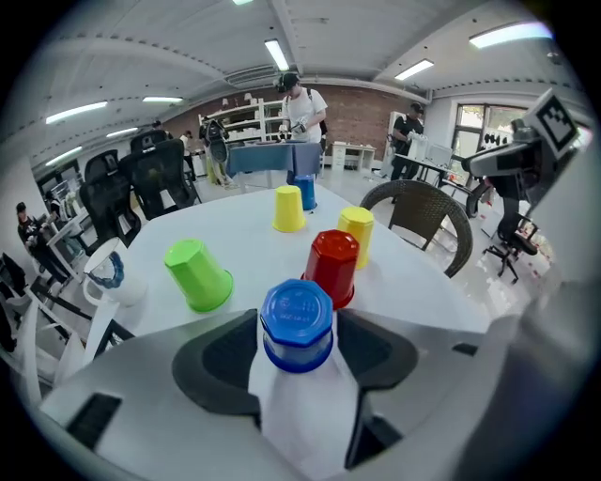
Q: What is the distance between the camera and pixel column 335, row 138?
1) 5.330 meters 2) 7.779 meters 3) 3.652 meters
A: 3) 3.652 meters
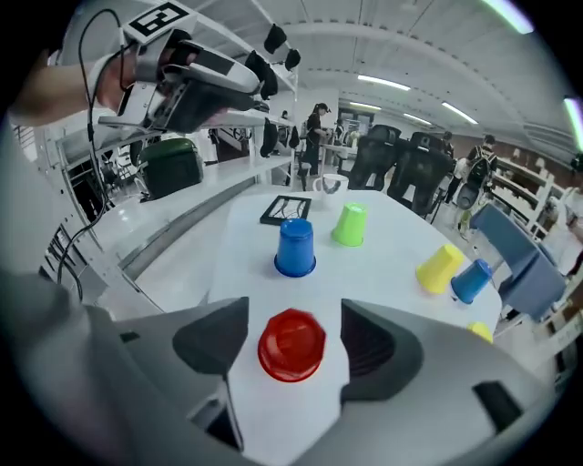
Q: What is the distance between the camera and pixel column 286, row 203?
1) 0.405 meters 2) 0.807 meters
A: 1) 0.405 meters
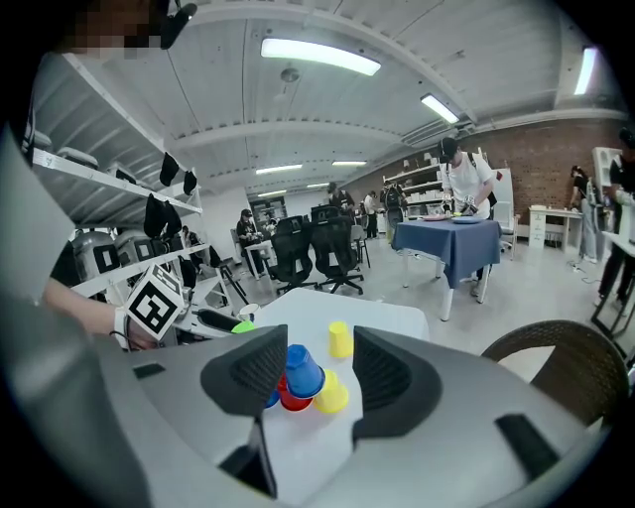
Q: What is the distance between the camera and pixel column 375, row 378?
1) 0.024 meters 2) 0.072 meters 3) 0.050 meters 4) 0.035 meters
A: 2) 0.072 meters
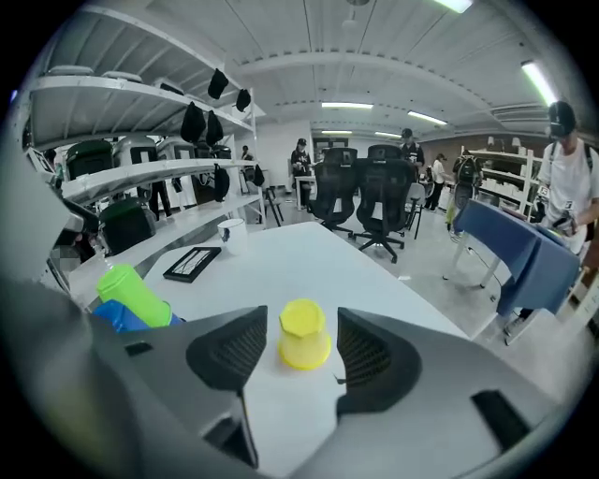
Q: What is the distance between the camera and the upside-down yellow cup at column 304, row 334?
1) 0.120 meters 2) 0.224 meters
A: 1) 0.120 meters
